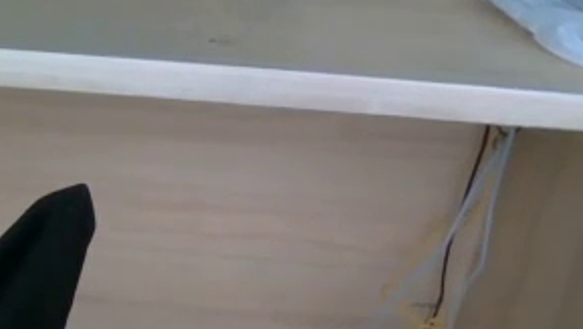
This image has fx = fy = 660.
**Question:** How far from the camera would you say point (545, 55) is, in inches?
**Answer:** 13.0 in.

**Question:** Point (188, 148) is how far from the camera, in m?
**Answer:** 0.844 m.

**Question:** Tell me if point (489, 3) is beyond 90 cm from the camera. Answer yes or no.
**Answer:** No.

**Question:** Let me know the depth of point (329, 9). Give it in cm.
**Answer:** 36.9 cm.

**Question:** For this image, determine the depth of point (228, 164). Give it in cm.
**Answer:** 85.6 cm.

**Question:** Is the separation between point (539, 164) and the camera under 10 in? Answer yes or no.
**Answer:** No.

